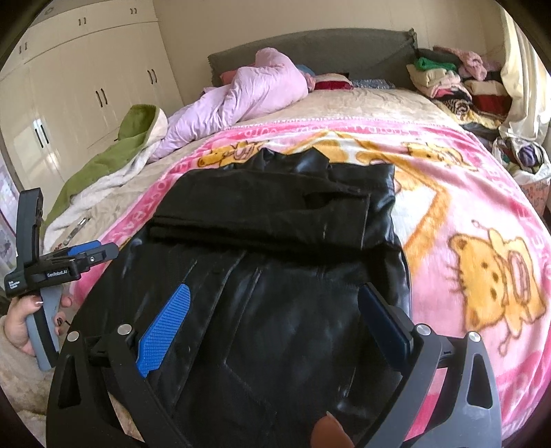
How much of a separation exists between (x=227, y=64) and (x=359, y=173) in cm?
224.5

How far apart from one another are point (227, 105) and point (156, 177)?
1.608 feet

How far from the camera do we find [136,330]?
0.065 m

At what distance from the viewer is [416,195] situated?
1.011 ft

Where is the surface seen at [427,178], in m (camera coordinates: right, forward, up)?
(0.309, 0.335, 0.096)

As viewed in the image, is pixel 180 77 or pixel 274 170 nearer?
pixel 274 170

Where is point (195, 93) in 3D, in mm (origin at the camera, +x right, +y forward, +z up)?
(-1019, 2227, 1728)

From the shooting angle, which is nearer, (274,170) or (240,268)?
(240,268)

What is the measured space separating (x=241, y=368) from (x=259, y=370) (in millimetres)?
17

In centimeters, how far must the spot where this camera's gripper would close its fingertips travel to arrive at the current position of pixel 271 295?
9.9

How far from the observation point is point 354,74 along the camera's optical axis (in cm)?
142.4

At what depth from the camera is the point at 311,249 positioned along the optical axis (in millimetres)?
251

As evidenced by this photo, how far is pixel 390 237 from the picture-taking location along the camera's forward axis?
229 mm

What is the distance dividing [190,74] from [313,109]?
216.9 centimetres

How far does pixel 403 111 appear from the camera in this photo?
2.452ft

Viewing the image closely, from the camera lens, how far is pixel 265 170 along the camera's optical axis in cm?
42.4

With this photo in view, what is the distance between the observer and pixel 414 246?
0.238 m

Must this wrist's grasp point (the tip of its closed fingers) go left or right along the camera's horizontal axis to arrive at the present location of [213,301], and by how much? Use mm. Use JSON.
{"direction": "left", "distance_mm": 70}

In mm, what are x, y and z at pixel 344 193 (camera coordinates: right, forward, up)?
(93, 269, 43)

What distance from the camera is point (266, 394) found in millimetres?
147

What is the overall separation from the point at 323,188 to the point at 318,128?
42.8 centimetres

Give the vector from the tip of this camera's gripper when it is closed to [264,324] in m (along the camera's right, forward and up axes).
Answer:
(-0.010, 0.068, -0.062)

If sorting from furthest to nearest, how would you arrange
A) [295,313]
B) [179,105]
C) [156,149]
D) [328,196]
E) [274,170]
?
[179,105] > [156,149] > [274,170] > [328,196] > [295,313]

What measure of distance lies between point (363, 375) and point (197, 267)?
0.233 m

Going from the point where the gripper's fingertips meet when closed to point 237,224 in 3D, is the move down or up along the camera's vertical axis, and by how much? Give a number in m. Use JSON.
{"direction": "up", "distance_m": 0.039}

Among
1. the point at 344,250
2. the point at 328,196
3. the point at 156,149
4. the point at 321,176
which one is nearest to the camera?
the point at 344,250

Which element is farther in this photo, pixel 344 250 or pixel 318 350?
pixel 344 250
